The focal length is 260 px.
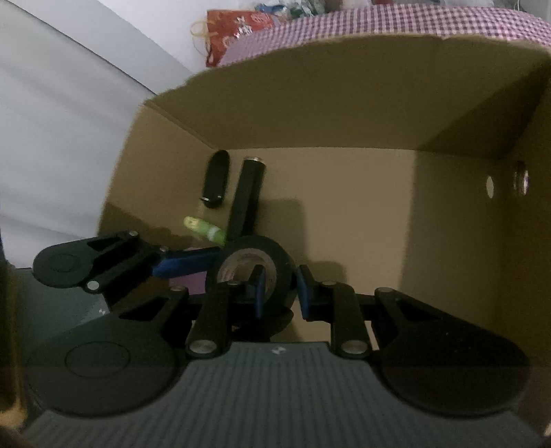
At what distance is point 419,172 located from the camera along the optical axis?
0.198 m

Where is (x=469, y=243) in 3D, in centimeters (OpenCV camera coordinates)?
(14.8, 2.5, 16.2)

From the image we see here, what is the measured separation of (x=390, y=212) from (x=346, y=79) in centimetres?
11.1

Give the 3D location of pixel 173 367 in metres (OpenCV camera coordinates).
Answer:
(-0.023, 0.034, 0.046)

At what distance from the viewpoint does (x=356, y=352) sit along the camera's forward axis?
2.11 inches

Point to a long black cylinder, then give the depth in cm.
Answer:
(248,192), 25.7 cm

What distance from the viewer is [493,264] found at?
0.489 feet

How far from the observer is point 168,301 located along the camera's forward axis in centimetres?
7.7

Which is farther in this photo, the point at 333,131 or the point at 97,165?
the point at 97,165

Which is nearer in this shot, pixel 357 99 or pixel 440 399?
pixel 440 399

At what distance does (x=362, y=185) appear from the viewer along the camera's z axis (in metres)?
0.220

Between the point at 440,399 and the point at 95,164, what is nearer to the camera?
the point at 440,399

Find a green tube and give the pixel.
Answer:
(204, 228)

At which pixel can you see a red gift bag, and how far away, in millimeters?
[234, 31], 762 millimeters

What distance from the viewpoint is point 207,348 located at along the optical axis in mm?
56

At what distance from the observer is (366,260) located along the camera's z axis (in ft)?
0.655

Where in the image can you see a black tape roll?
[283,253]

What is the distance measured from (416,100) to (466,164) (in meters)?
0.081

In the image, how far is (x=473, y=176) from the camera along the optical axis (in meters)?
0.172

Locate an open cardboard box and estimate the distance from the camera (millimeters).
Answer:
(310,103), 190 millimeters

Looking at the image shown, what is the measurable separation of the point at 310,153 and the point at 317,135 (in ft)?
0.084

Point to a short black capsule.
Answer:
[216,179]

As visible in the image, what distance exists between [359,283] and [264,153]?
17.2 cm
